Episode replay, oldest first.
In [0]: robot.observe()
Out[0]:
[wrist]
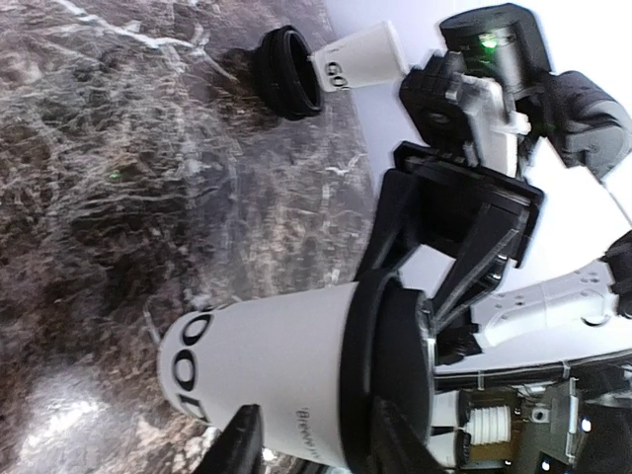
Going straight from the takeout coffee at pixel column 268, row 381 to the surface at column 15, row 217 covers 5 in.
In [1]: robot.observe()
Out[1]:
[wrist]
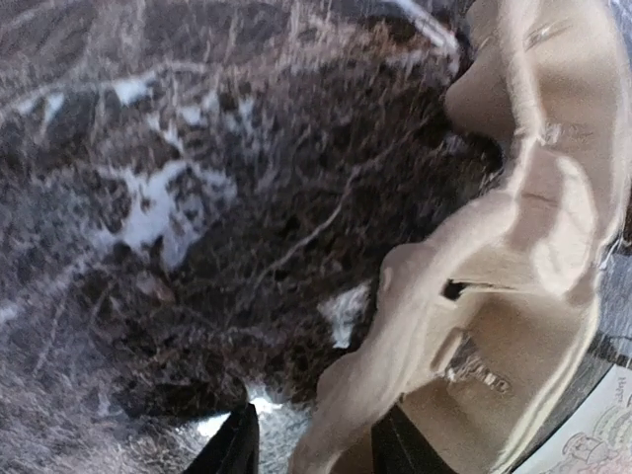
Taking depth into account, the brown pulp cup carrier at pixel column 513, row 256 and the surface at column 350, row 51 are 3 in apart.
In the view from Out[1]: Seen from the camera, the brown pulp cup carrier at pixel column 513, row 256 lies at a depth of 3 in.
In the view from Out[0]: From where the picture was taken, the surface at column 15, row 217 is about 4 in away.
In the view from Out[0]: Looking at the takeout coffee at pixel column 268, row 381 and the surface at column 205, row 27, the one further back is the surface at column 205, row 27.
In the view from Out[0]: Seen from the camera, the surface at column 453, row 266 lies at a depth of 6 in.
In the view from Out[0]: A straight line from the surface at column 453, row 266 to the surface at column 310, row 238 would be 7 in long.
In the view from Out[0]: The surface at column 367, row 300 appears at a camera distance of 4 in.
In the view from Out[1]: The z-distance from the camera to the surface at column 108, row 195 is 3 in.
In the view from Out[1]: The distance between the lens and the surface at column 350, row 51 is 4 in.
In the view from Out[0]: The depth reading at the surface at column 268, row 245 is 10 in.
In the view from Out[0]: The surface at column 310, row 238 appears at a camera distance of 13 in.
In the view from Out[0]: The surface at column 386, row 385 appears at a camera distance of 4 in.
